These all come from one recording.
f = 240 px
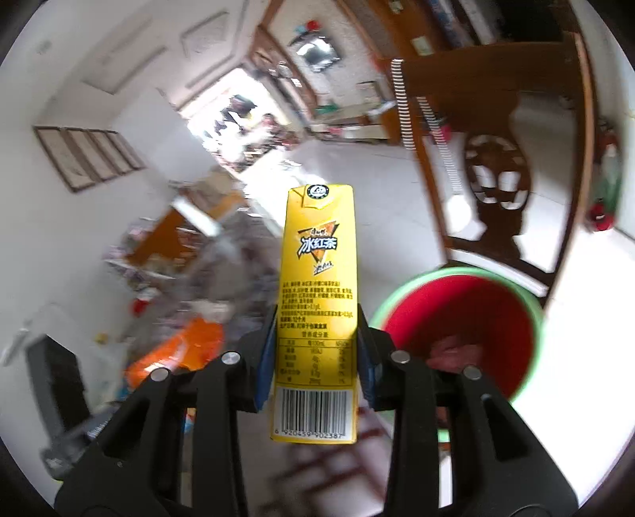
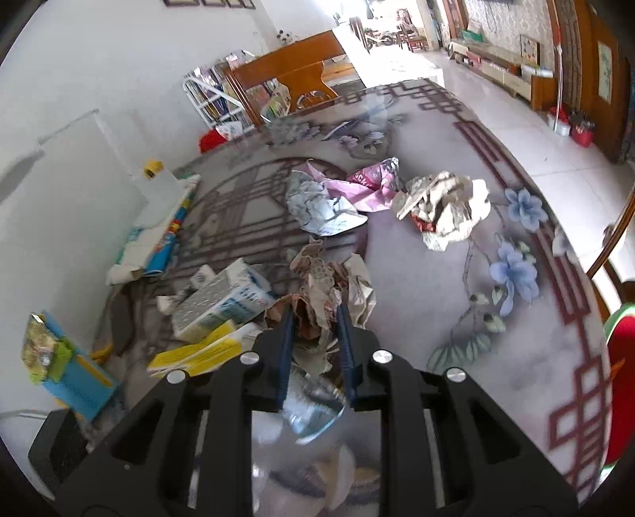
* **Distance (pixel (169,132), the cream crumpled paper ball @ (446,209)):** 3 ft
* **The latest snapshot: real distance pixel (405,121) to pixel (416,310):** 1 ft
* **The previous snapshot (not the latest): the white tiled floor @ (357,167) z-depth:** 8 ft
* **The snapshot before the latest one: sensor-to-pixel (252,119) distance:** 15 ft
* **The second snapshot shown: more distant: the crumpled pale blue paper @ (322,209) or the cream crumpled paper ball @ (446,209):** The crumpled pale blue paper
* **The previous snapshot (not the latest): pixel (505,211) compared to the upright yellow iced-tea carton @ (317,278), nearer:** The upright yellow iced-tea carton @ (317,278)
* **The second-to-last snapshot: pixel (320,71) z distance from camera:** 9 ft
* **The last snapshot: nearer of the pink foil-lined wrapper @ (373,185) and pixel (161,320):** The pink foil-lined wrapper @ (373,185)
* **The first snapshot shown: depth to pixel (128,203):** 6 ft
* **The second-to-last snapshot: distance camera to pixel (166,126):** 9 ft
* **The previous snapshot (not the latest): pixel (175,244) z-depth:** 3 ft
